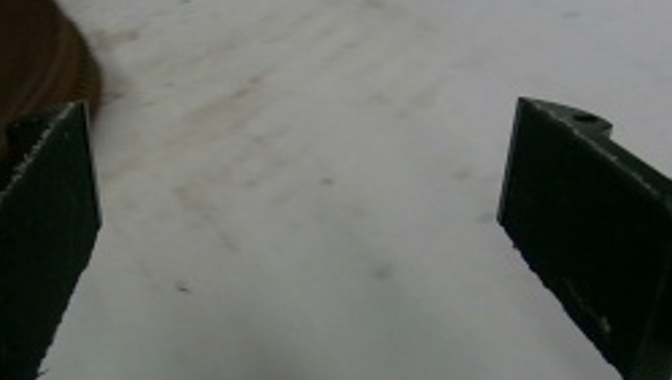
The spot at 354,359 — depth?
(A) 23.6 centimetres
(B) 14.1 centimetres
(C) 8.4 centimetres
B

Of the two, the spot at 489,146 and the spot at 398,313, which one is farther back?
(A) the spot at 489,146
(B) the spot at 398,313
A

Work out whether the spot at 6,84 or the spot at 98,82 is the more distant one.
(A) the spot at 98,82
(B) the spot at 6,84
A

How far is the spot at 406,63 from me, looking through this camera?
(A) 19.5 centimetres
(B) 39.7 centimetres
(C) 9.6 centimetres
A

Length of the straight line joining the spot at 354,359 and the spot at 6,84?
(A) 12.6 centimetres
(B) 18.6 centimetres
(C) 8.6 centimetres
A

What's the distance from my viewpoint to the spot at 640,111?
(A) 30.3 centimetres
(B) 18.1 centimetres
B

